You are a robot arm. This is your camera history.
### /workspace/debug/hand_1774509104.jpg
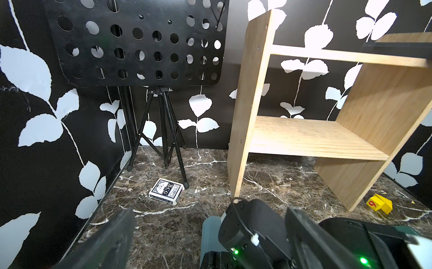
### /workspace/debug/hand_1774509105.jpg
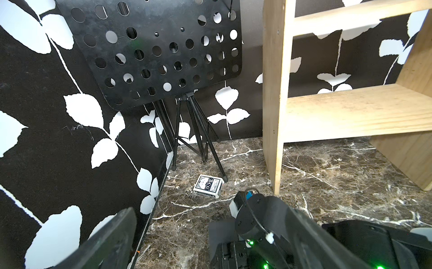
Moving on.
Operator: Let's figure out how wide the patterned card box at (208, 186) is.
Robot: 93 millimetres
